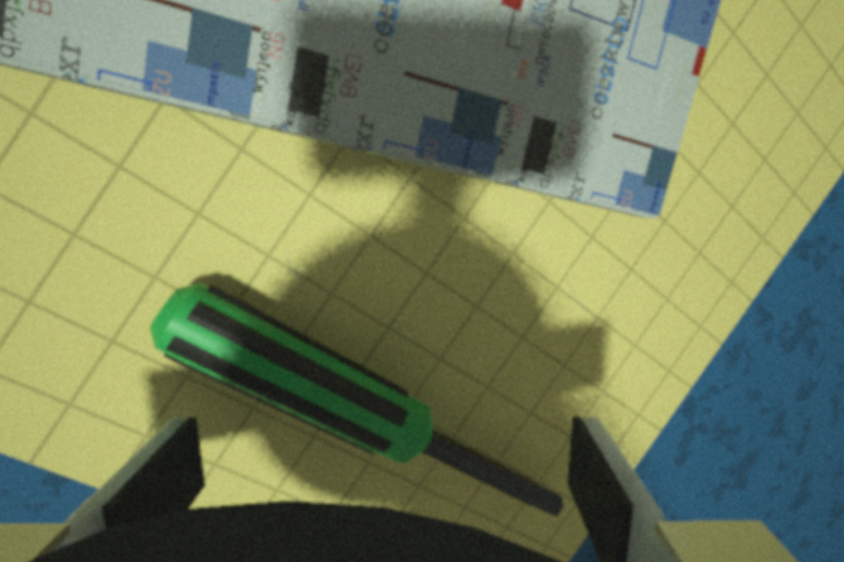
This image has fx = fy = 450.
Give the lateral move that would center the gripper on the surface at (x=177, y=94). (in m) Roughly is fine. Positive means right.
-0.04
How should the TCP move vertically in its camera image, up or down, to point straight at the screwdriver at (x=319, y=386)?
up
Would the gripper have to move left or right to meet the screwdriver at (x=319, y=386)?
left
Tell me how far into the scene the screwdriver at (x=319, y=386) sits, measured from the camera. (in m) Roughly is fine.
0.10
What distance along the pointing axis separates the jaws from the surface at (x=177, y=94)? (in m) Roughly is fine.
0.01
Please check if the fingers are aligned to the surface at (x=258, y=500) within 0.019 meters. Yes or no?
no
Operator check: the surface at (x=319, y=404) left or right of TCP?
left
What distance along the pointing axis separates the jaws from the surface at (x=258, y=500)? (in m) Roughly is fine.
0.02
